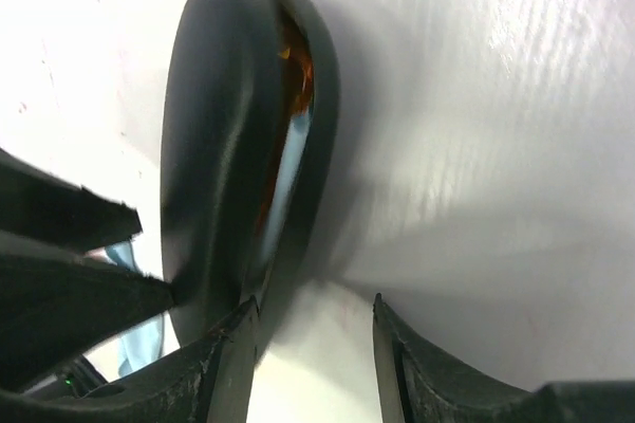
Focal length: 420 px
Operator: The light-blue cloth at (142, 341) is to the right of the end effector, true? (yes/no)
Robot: No
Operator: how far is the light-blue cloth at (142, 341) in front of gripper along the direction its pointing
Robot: 67 millimetres more.
